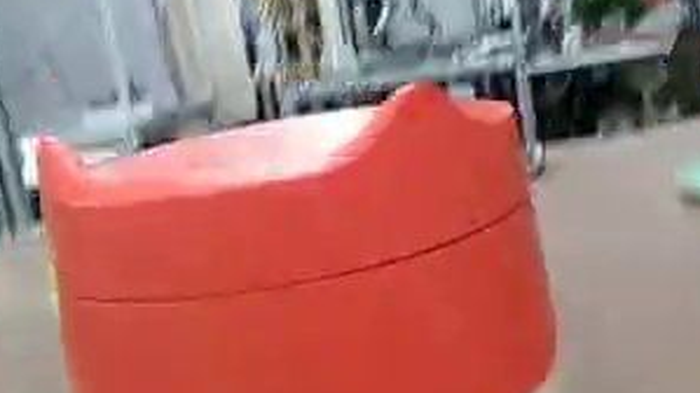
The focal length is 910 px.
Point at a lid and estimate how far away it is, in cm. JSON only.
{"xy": [326, 195], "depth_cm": 24.9}
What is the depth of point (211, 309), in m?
0.253
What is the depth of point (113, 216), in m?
0.258
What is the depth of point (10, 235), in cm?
141.8
